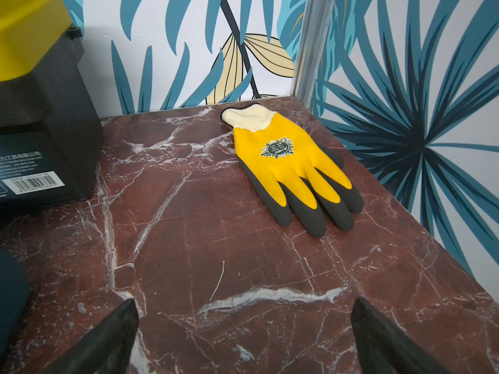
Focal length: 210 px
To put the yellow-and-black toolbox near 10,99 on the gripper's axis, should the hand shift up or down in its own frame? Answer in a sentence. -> To aim directly at the yellow-and-black toolbox near 10,99, the end effector must shift, in its own frame, up.
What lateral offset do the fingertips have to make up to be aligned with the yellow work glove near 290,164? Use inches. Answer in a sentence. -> In the left-right direction, the yellow work glove near 290,164 is displaced from the claw by 2.2 inches to the right.
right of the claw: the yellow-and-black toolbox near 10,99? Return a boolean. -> false
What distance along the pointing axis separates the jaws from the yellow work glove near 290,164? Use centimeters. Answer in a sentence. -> The fingertips would draw even with the yellow work glove near 290,164 after a forward move of 18.6 centimeters.
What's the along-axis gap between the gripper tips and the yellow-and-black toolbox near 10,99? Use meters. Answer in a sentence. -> In the gripper's forward direction, the gap from the tips to the yellow-and-black toolbox near 10,99 measures 0.093 meters.
